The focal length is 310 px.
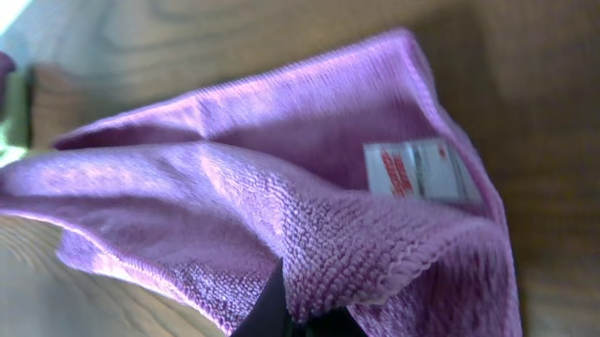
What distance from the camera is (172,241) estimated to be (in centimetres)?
17.4

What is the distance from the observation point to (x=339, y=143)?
0.13m

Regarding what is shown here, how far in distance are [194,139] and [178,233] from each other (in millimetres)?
55

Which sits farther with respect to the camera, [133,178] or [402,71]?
[133,178]

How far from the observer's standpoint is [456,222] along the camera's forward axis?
8.9 centimetres

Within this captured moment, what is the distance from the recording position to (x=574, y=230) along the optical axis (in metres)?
0.09

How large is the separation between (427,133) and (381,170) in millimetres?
21

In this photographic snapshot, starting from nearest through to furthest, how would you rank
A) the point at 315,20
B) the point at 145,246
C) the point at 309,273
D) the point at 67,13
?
the point at 309,273 → the point at 315,20 → the point at 145,246 → the point at 67,13

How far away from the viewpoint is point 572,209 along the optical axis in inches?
3.46

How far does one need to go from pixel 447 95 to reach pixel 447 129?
0.01 m

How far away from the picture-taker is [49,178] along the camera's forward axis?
0.21 m

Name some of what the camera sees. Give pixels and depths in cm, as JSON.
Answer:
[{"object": "white tag", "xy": [421, 170], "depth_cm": 10.5}]

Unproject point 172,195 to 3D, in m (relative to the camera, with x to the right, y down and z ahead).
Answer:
(-0.073, 0.017, 0.177)

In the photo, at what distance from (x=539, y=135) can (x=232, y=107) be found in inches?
5.07

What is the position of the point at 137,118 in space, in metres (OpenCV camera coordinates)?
(-0.110, -0.033, 0.207)

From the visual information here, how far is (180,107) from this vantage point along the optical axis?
0.592 feet

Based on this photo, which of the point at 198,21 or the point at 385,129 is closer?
the point at 385,129

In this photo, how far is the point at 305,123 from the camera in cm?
13.6
